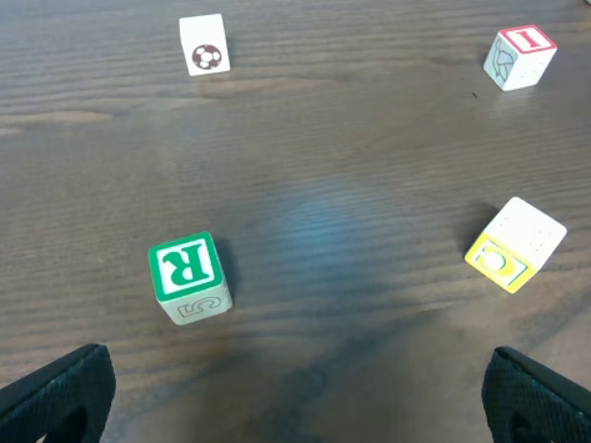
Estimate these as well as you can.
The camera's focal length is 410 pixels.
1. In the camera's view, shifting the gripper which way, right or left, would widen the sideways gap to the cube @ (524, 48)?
Left.
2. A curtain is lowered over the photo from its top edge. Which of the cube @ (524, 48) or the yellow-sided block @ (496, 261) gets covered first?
The cube.
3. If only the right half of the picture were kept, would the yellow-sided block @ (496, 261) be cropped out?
No.
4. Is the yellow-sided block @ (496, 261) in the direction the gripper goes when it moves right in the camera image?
Yes.
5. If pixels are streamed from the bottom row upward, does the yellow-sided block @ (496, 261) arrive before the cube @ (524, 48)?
Yes.
